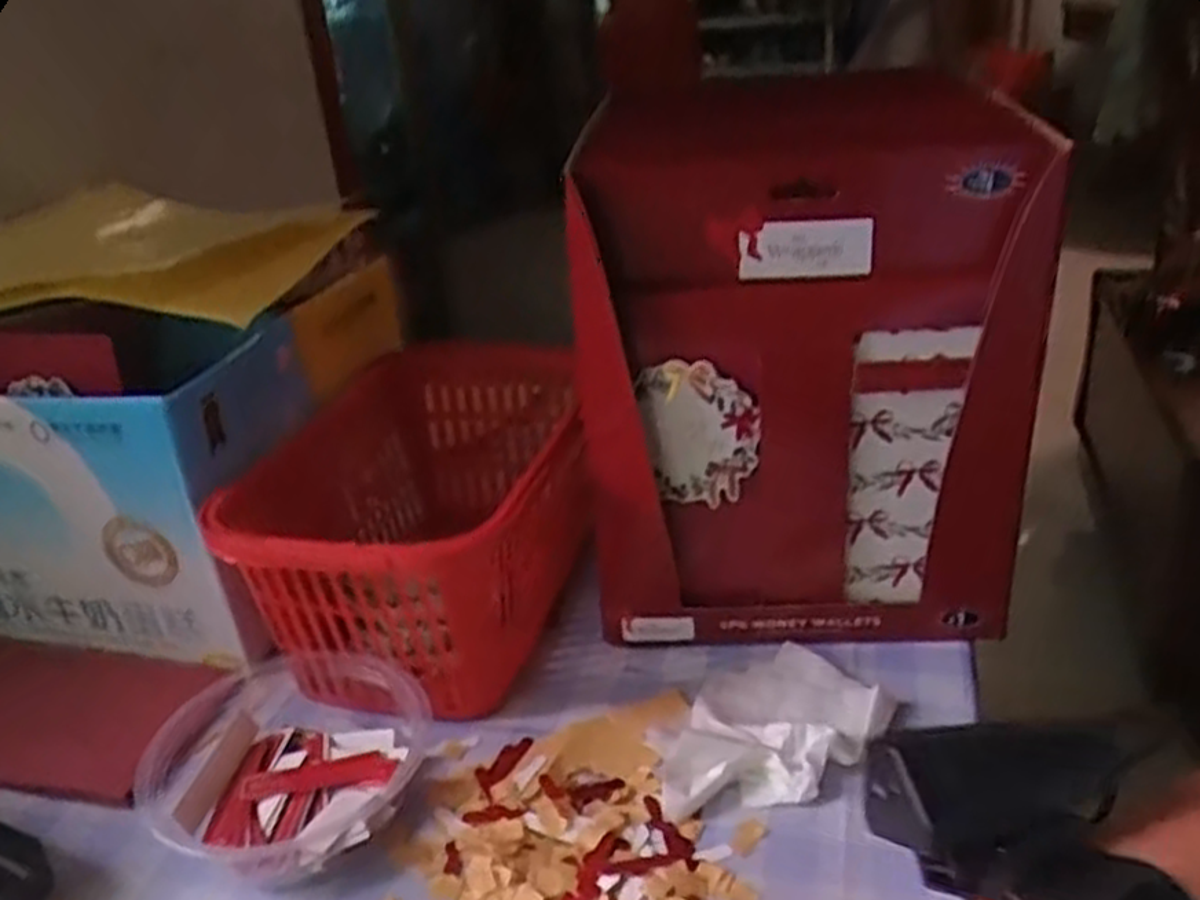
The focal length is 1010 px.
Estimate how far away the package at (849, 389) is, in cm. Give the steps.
Edges: (818, 77), (818, 639)
True size: about 28.0 cm
Size in the image = 639 - 77 = 562 px
Distance = focal length * true size / size in the image = 1010 * 28.0 / 562 = 50.3 cm
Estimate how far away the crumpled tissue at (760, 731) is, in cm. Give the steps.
Edges: (661, 804), (893, 699)
True size: about 11.3 cm
Size in the image = sqrt((893 - 661)^2 + (804 - 699)^2) = 255 px
Distance = focal length * true size / size in the image = 1010 * 11.3 / 255 = 44.8 cm
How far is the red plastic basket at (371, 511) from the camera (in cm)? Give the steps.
Edges: (199, 521), (588, 521)
True size: about 21.2 cm
Size in the image = 588 - 199 = 389 px
Distance = focal length * true size / size in the image = 1010 * 21.2 / 389 = 55.0 cm
